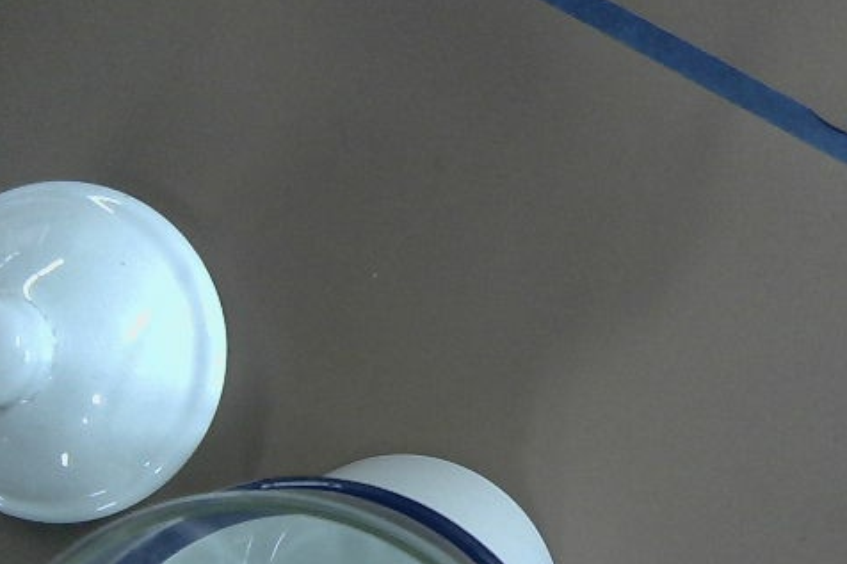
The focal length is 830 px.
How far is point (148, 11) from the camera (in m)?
0.275
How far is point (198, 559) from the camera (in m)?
0.191
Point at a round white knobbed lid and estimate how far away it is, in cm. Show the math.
Location: (82, 331)
Edges: (81, 184), (81, 520)
Size in the image = 520 − 184 = 336 px
True size ≈ 10.7 cm
Depth = focal length × true size / size in the image = 830 × 10.7 / 336 = 26.4 cm
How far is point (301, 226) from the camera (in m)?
0.269
